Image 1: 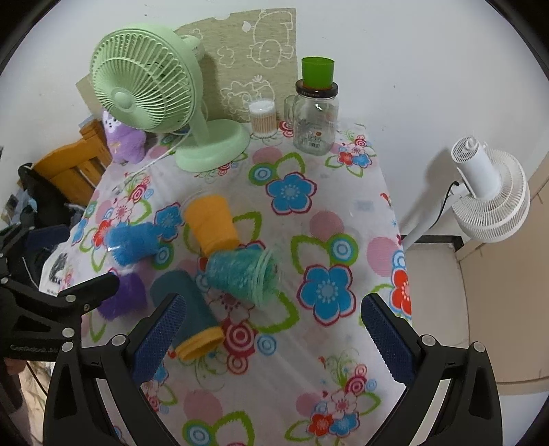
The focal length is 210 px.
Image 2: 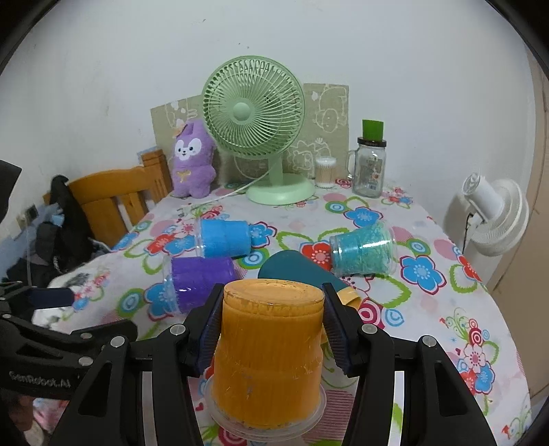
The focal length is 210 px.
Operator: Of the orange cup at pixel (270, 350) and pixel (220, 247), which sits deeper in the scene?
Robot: pixel (220, 247)
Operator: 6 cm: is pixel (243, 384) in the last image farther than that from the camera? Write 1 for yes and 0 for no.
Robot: 1
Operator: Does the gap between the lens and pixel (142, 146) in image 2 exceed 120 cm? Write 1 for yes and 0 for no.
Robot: 0
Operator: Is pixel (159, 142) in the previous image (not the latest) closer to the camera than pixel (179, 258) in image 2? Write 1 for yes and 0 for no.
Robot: 0
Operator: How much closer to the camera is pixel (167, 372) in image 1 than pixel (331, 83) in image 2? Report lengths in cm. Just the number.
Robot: 22.4
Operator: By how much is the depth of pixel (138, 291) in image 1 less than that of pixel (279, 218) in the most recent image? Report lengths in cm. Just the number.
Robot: 16.5
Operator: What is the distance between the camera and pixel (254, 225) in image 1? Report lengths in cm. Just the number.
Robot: 32.8
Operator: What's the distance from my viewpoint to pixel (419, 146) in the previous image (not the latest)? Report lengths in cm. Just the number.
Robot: 47.6
